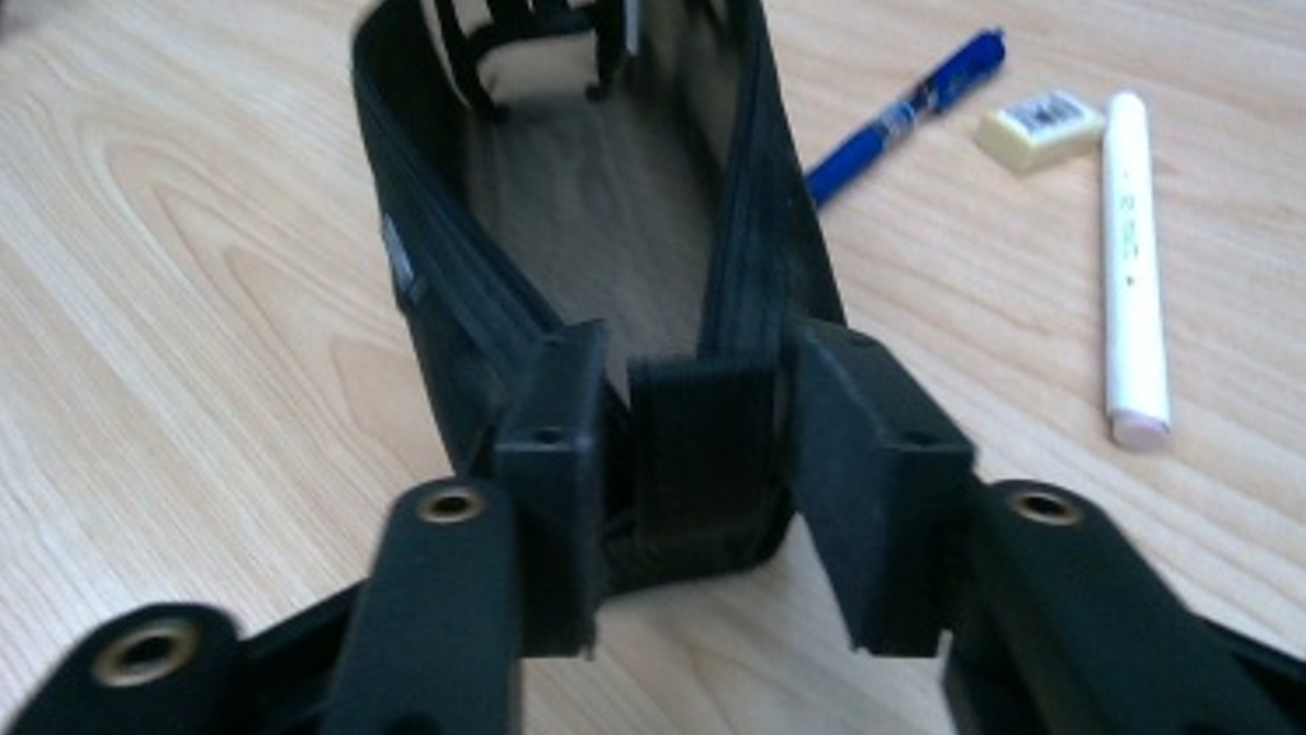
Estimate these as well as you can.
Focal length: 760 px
The maximum extent of the eraser near x=1045, y=127 is roughly 3.7 cm.
Comparing how far the eraser near x=1045, y=127 and the white pen near x=1139, y=414 are from the camera, the farther is the eraser.
The distance from the camera to the blue pen near x=975, y=64 is 27.7 cm.
